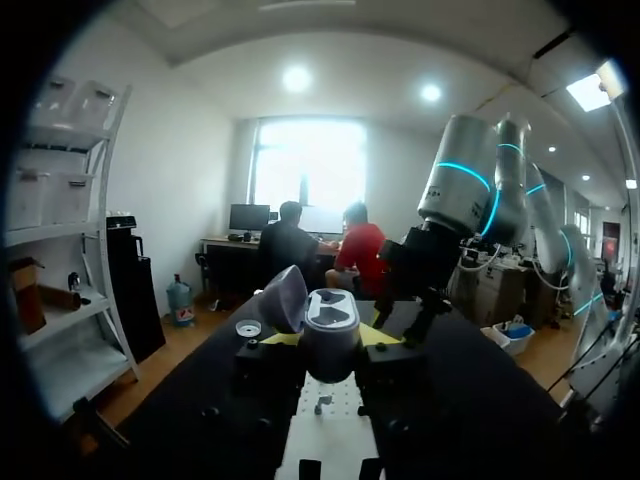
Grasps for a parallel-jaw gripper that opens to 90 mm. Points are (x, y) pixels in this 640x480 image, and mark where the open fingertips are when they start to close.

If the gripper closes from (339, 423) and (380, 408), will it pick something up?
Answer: No

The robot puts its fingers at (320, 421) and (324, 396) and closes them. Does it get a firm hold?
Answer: Yes

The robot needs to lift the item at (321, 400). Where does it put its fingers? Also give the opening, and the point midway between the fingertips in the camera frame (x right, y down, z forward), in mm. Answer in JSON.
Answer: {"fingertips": [[301, 412], [344, 403]], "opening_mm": 62, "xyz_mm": [-8, 221, 221]}

